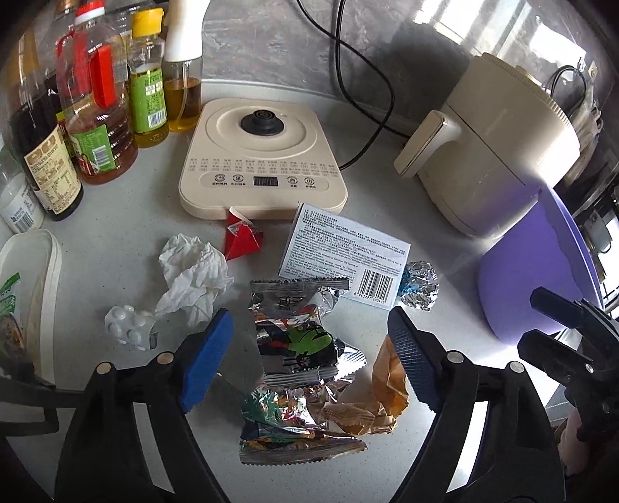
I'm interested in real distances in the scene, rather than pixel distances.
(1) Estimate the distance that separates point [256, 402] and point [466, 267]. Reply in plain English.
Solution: The distance of point [256, 402] from point [466, 267] is about 0.306 m.
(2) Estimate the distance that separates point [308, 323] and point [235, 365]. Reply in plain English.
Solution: The distance of point [308, 323] from point [235, 365] is about 0.077 m.
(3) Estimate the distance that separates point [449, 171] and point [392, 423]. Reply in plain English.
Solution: The distance of point [449, 171] from point [392, 423] is about 0.308 m.
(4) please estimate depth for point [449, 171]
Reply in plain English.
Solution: Along the camera's viewing axis, point [449, 171] is 0.278 m out.
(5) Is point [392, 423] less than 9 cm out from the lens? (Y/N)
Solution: N
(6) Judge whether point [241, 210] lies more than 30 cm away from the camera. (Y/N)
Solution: N
